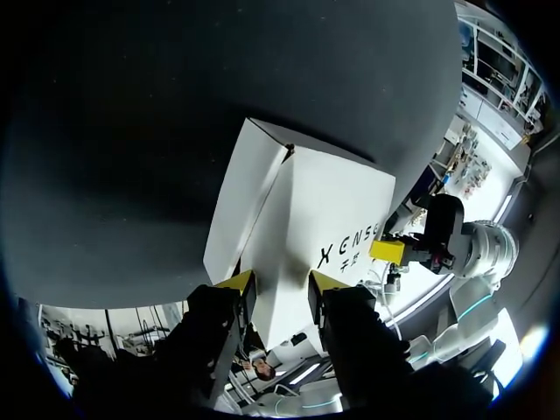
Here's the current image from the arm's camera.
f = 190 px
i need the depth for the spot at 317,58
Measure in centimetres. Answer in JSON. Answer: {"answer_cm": 8.7}
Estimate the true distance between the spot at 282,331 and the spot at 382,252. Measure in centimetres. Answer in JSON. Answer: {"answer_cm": 14.9}
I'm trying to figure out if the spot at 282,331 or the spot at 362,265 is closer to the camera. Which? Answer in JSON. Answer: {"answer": "spot at 282,331"}
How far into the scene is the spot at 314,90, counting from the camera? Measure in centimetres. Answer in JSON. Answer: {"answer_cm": 10.5}
